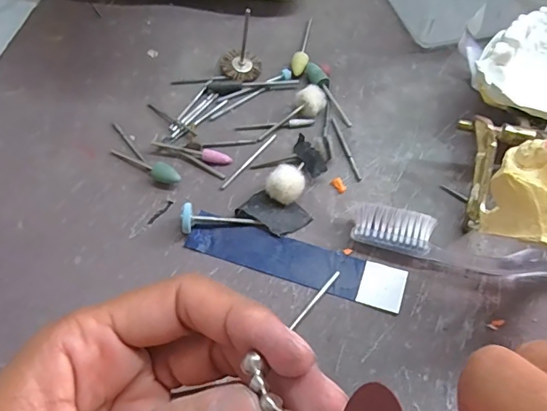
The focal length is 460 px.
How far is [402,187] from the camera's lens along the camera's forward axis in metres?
0.239

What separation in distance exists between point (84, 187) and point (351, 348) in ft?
0.518

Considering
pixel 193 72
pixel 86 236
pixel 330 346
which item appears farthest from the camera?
pixel 193 72

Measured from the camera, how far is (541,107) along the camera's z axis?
0.730 ft

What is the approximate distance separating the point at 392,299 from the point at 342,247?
0.034 meters

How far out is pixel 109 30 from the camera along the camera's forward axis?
1.001ft

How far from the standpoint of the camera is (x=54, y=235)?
22.8 centimetres

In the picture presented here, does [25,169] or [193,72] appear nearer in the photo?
[25,169]

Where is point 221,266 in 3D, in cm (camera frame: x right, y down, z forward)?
(-2.4, 2.9, 21.8)

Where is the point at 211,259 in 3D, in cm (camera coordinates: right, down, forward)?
(-3.0, 2.6, 22.0)

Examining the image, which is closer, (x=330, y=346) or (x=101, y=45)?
(x=330, y=346)

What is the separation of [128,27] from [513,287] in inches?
10.77

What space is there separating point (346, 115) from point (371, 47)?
0.201ft

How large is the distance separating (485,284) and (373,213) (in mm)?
59

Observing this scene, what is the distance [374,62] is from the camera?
0.288m

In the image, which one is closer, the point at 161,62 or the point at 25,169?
the point at 25,169

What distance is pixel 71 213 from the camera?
236 mm

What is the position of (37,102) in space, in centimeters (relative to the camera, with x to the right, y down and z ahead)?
(-14.1, -6.2, 27.5)

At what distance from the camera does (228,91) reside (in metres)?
0.275

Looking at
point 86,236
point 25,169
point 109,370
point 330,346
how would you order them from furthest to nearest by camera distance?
point 25,169
point 86,236
point 330,346
point 109,370

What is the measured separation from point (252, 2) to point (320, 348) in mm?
234

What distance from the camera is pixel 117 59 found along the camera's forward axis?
0.291m

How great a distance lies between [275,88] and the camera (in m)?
0.277
